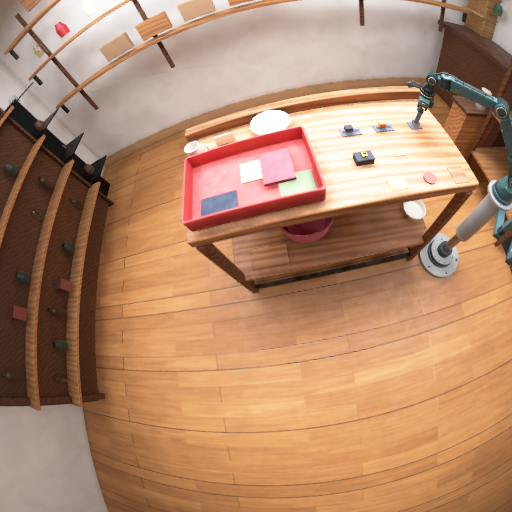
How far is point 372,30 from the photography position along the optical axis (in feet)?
5.404

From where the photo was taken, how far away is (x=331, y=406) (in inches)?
56.65

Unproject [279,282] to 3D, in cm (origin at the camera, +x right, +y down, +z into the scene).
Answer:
(16.8, 19.0, 173.0)

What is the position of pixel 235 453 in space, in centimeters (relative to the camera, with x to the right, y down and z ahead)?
(-15.9, 153.4, 145.1)

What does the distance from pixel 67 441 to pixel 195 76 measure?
13.915 feet

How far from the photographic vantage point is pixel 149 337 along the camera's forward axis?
1961mm

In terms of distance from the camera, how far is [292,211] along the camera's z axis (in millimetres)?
880

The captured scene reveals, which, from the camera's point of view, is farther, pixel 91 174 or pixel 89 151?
pixel 89 151

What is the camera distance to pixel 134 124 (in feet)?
8.562

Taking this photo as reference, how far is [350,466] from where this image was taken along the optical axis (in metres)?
1.218

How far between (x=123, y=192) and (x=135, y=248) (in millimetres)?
938

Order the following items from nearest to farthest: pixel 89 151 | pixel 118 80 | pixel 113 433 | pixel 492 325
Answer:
1. pixel 492 325
2. pixel 113 433
3. pixel 118 80
4. pixel 89 151

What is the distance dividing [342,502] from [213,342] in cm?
173.5

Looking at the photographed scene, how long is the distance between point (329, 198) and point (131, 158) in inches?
124.59

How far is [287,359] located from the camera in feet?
5.378

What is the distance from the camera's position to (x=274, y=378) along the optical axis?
1.611 m

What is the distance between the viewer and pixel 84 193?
2.246 m

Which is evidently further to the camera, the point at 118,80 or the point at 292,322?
the point at 118,80

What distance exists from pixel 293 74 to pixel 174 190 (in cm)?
195.6

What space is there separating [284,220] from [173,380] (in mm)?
1674

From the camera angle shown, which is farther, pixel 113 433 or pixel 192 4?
pixel 113 433

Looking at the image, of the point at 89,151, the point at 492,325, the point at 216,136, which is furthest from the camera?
the point at 89,151

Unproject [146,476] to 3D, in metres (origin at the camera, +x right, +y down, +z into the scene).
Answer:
(-1.048, 2.111, 1.475)
